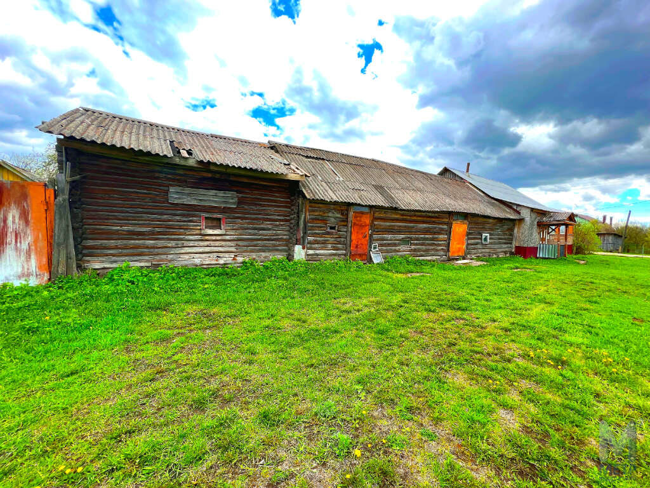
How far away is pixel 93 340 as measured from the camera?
13.6 feet

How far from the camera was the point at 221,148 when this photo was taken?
10328 mm

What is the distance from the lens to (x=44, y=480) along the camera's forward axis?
2.02 m

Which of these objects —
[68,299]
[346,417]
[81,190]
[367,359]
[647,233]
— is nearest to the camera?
[346,417]

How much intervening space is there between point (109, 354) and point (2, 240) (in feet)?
18.1

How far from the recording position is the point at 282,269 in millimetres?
9461

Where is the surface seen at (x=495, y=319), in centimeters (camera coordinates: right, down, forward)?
(395, 174, 591)

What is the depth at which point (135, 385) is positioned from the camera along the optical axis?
3.20 meters

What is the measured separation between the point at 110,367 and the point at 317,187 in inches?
365

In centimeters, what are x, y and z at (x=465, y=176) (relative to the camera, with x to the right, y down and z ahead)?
(1279, -609, 2320)

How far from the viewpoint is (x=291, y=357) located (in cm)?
395

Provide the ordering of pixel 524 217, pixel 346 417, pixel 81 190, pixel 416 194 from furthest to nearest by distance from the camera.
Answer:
pixel 524 217, pixel 416 194, pixel 81 190, pixel 346 417

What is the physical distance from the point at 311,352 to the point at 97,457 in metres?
2.58

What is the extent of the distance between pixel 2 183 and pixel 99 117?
4172 millimetres

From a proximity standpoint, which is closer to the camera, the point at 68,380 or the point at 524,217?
the point at 68,380

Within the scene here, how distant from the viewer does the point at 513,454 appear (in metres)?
2.42

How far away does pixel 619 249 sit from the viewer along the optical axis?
37906 millimetres

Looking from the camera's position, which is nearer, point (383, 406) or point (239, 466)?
point (239, 466)

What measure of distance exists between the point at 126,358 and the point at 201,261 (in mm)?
5666

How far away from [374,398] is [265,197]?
8454 millimetres

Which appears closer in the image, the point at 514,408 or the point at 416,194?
the point at 514,408

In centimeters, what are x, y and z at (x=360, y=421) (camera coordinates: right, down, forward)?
(39, 192, 276)

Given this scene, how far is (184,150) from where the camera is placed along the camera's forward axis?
8.56 m
